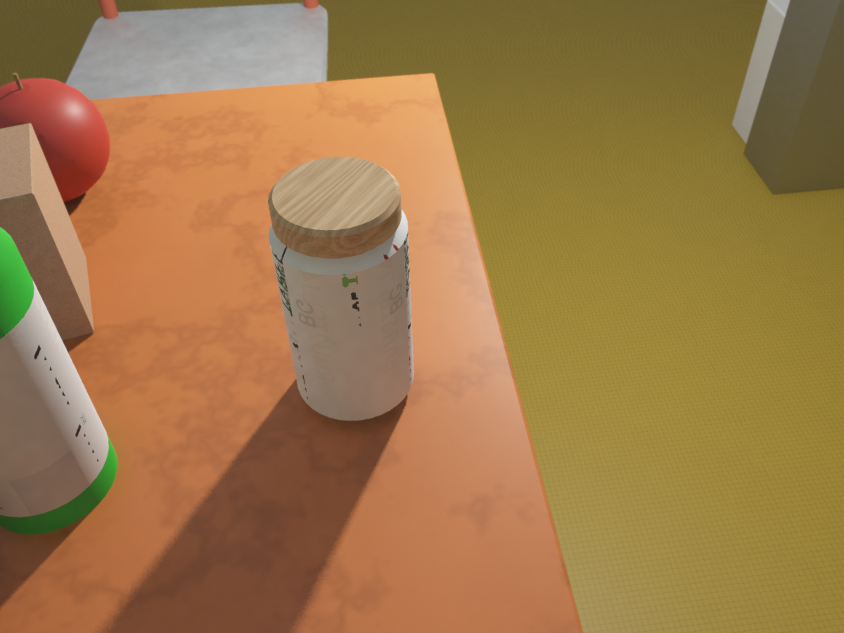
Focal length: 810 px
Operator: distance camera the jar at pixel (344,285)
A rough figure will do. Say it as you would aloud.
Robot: Thirty-four centimetres
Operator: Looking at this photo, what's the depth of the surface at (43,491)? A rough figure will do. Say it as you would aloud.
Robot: Thirty-five centimetres
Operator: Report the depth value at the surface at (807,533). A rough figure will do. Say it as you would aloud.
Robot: One hundred twenty-four centimetres
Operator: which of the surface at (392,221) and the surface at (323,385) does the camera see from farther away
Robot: The surface at (323,385)
